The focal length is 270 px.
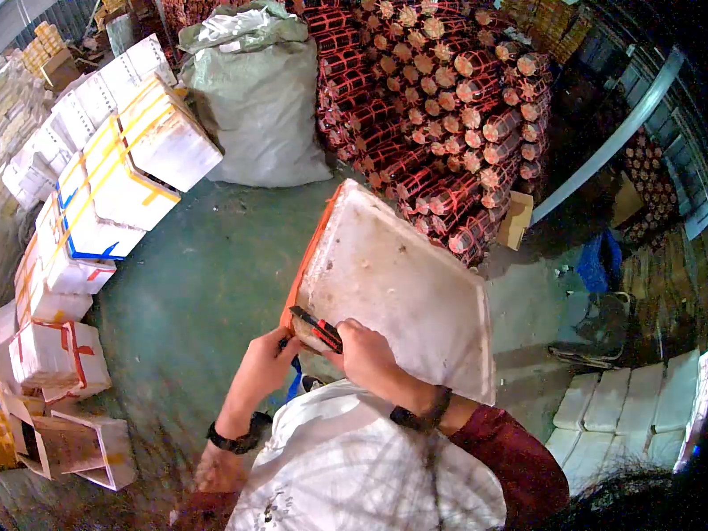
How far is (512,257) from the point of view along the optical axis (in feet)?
6.191

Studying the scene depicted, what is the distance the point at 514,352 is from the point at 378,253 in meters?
1.927

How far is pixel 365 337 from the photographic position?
0.396 meters

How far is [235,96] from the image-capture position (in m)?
1.033

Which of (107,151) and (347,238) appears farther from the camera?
(107,151)

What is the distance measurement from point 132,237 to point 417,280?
1.540 meters

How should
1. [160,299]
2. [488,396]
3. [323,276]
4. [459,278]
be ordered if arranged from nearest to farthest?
[323,276]
[488,396]
[459,278]
[160,299]

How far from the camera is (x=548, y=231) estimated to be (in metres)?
1.829

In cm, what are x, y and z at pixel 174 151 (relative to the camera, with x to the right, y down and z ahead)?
(-82.2, -54.0, 98.3)

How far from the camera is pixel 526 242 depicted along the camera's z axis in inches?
73.71

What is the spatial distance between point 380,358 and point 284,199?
162.7cm

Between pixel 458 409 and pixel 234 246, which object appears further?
pixel 234 246

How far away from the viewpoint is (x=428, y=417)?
36.1 cm

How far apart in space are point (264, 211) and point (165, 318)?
100.5 centimetres

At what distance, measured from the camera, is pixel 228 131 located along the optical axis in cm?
123.8

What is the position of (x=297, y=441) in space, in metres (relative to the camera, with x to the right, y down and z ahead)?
(-0.084, 0.289, 0.371)

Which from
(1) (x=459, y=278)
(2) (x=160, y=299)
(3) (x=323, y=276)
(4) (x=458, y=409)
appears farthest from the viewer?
(2) (x=160, y=299)

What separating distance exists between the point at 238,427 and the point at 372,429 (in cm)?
19.6

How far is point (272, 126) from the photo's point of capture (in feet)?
4.230

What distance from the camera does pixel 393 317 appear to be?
586mm

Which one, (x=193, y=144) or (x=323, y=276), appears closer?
(x=323, y=276)

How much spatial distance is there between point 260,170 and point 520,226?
1.917 metres

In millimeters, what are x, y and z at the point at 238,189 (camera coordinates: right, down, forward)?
(-810, -541, 1746)
